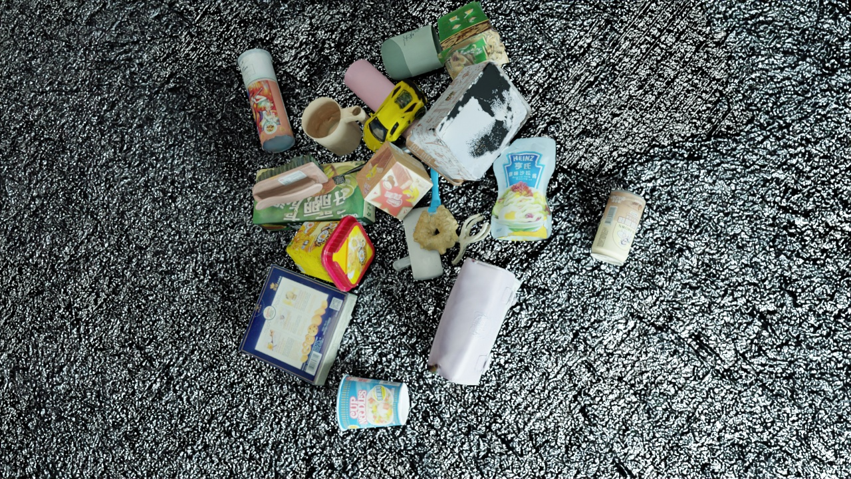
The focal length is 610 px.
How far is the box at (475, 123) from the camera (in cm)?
109.5
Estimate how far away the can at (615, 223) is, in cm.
101.4
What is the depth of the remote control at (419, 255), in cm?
112.9
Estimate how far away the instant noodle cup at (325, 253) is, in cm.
113.5
